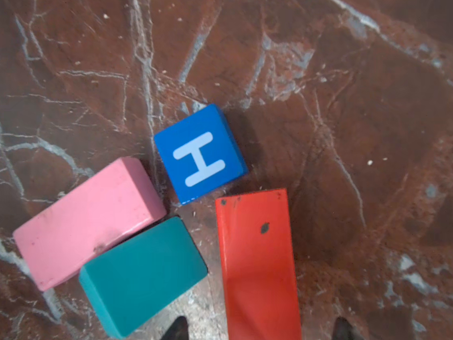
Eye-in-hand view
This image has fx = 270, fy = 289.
the teal block located at [134, 280] width estimate:
2.9 cm
distance between the pink block located at [113, 205] and the orange block located at [252, 216]:
5.9 cm
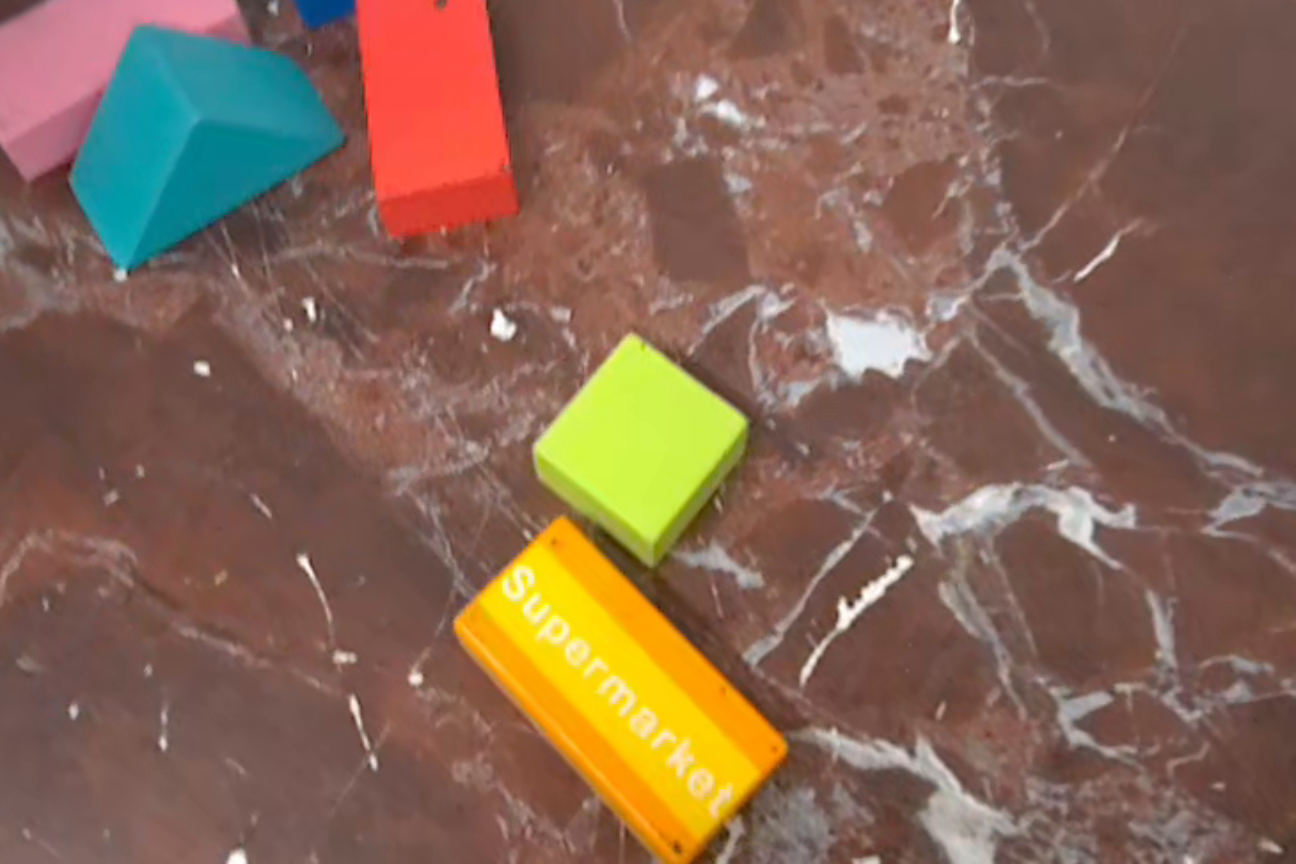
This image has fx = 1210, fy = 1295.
the orange block located at [570, 643] width estimate:
2.9 cm
distance between the orange block located at [570, 643] and the teal block located at [215, 125]:
12.6 cm
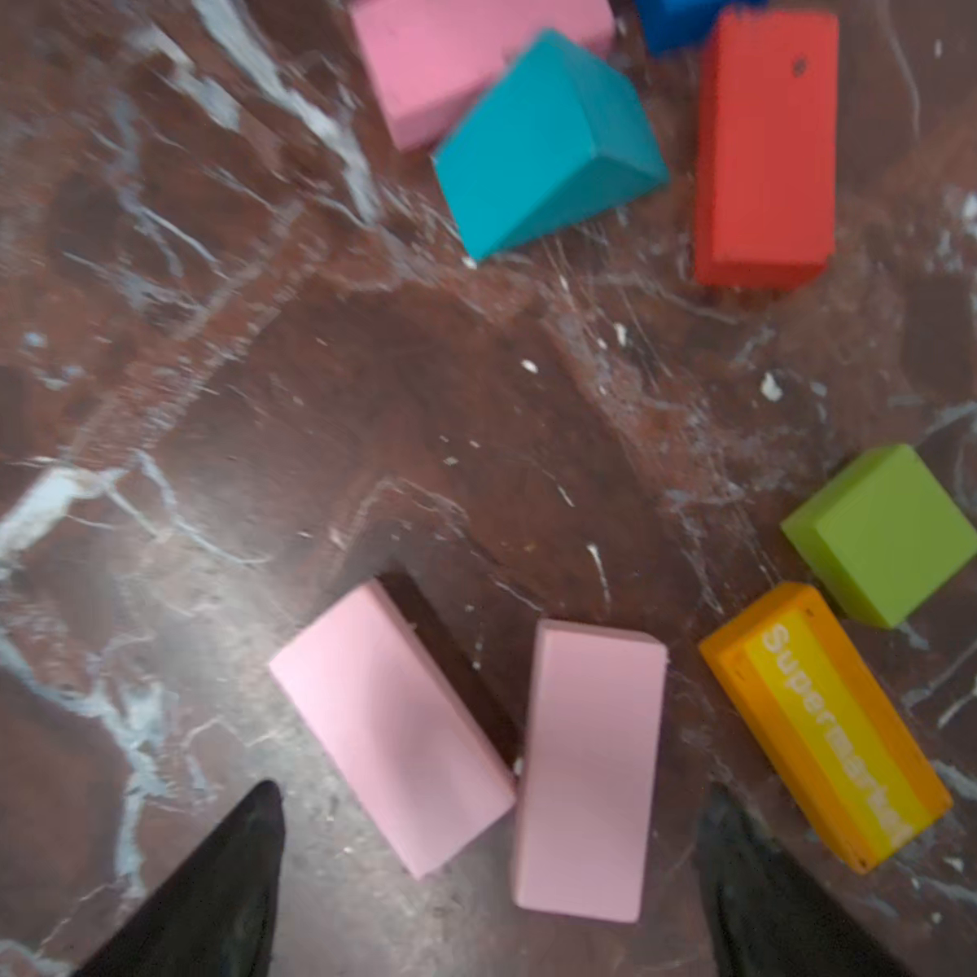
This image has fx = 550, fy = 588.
distance between the red block located at [772, 55] and the lime green block located at [880, 534]:
11.4 cm
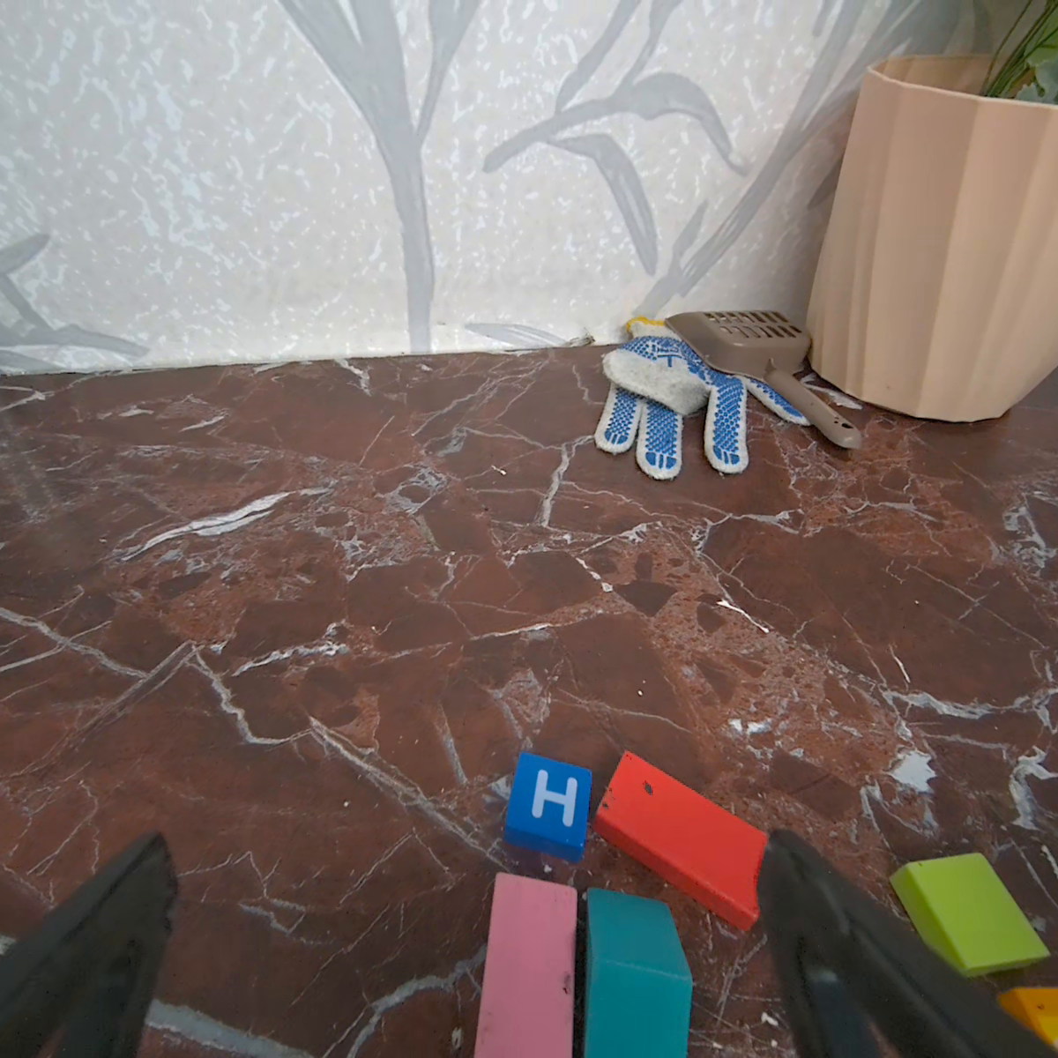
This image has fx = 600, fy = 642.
distance between the pink block located at [521, 1016] and the lime green block located at [968, 920]:
15.5 cm
